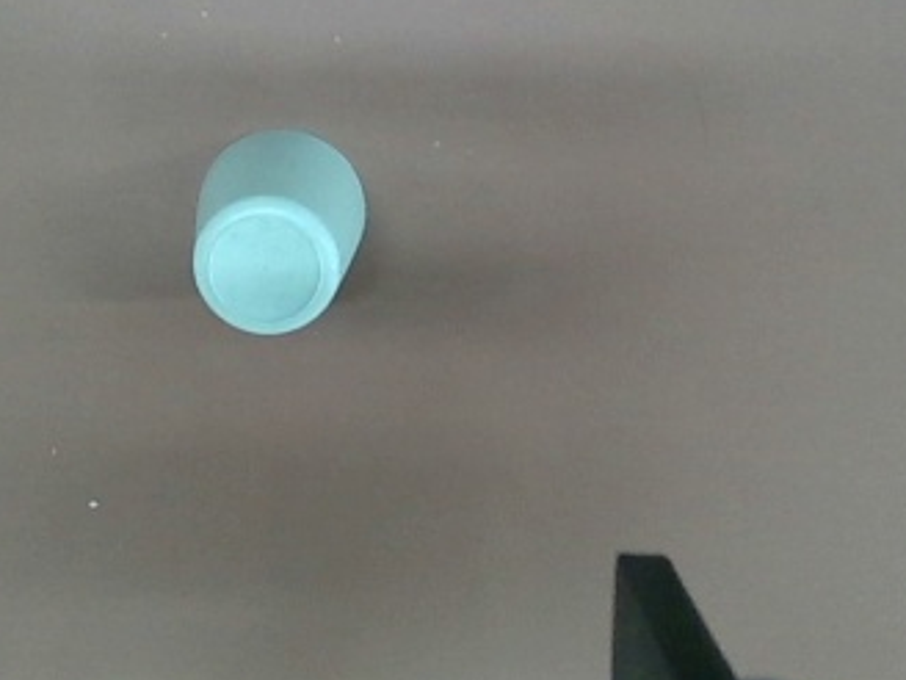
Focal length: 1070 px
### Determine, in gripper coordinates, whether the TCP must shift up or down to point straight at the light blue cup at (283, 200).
up

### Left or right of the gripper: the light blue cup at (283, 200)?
left

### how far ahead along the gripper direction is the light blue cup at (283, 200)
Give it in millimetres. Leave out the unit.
250

